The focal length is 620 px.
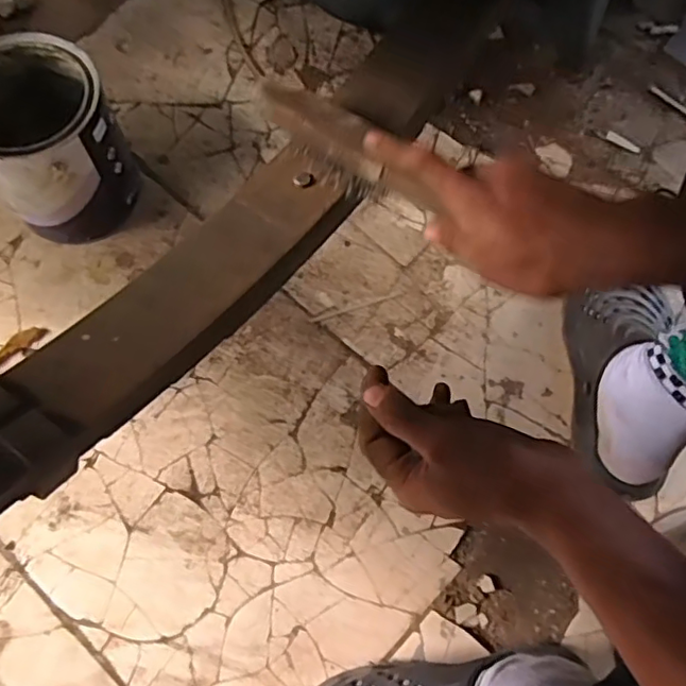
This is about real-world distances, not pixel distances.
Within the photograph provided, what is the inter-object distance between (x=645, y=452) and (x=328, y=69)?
608mm

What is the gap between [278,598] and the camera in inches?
23.65

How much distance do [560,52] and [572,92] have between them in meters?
0.07

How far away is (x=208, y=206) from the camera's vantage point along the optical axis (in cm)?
75.9

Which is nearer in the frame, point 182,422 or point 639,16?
point 182,422

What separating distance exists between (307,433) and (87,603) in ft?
0.91

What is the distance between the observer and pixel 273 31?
84.5cm

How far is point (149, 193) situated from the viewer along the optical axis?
0.76 metres

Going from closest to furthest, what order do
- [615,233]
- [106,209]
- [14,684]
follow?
1. [615,233]
2. [14,684]
3. [106,209]

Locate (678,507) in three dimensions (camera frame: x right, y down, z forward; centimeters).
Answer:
(34.4, 16.9, 63.0)

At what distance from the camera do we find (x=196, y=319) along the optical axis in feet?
1.38

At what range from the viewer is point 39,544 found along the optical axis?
0.61 meters

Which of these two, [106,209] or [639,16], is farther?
[639,16]

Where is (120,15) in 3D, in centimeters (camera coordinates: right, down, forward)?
(-29.3, -42.7, 85.4)

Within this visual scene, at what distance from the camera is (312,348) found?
70.0cm

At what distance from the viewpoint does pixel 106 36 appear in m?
0.84

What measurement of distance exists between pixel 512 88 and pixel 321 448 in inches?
21.08

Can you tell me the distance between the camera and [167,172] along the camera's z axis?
2.535 feet

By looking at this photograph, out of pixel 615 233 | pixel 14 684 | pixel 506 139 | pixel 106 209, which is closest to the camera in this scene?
pixel 615 233

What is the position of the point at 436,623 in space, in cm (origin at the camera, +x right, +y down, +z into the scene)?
(9.3, 27.7, 59.2)

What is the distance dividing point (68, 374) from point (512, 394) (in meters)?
0.47

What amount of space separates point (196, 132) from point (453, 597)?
2.032 ft

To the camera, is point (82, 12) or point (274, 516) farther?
point (82, 12)
